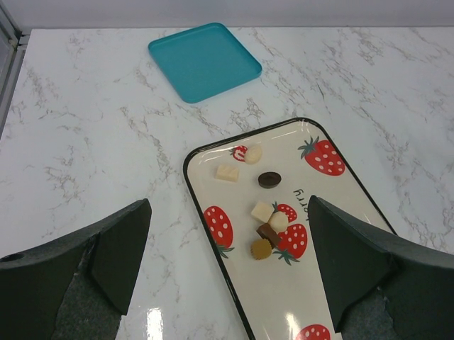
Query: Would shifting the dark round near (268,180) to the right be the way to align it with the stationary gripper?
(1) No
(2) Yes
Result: 1
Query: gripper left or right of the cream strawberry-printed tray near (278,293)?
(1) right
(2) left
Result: 2
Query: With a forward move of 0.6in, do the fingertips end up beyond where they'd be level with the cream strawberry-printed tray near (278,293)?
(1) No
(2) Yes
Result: 1
